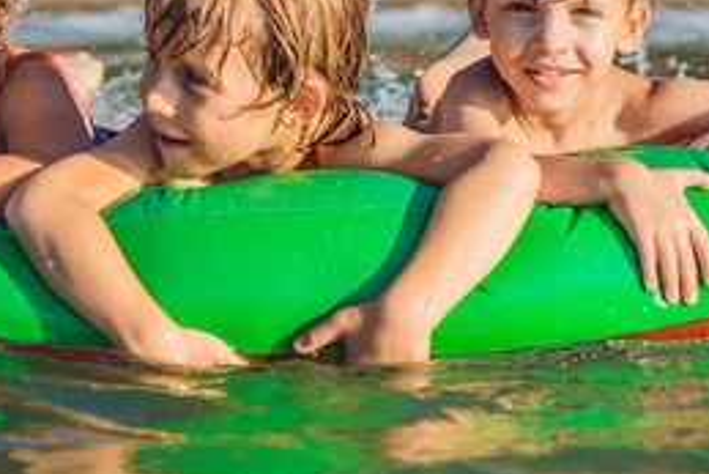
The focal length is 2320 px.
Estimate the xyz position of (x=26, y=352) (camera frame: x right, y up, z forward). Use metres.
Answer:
(-0.62, -0.22, 4.40)

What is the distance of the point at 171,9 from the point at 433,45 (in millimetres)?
5662

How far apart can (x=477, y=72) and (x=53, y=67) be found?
0.91 m

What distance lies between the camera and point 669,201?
4.44 m

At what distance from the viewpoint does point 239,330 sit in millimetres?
4278

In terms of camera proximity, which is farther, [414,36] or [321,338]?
[414,36]

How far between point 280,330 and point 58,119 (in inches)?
32.9

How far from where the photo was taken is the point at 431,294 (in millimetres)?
4223

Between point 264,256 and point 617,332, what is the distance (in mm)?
697

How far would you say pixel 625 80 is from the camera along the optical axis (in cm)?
504

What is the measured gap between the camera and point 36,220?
429 cm

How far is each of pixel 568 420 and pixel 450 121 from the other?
0.90 m

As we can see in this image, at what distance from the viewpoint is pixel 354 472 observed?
12.7 ft

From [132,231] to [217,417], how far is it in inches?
16.3

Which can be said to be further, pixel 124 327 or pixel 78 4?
pixel 78 4

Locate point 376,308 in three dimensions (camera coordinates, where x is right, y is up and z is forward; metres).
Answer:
(0.04, -0.13, 4.24)

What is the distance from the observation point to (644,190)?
4422 millimetres

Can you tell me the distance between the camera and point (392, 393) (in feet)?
13.9

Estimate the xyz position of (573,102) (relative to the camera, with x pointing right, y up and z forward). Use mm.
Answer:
(452, 277, 4804)

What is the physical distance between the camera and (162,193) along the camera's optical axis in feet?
14.3
